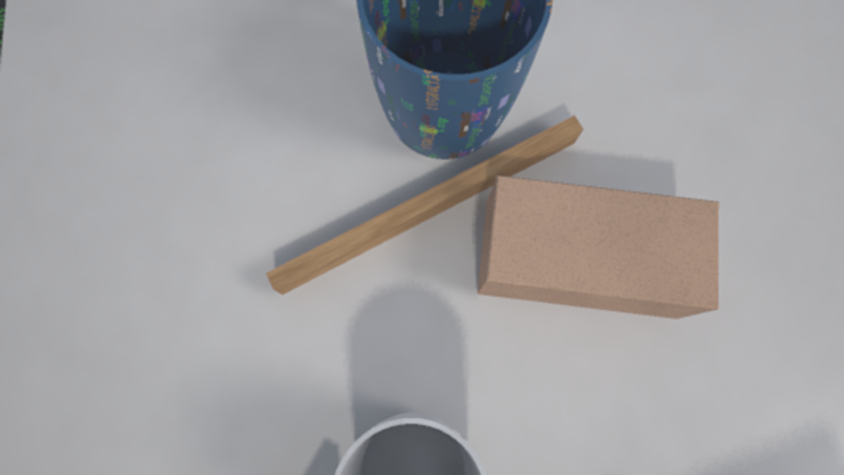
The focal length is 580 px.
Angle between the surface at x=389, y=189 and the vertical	90°
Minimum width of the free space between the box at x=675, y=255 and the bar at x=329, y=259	0.7 centimetres
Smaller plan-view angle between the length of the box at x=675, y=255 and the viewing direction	84°
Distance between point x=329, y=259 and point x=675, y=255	17.3 centimetres
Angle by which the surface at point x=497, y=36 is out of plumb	5°
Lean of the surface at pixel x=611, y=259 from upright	90°
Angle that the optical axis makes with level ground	76°
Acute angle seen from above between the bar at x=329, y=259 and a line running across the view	28°
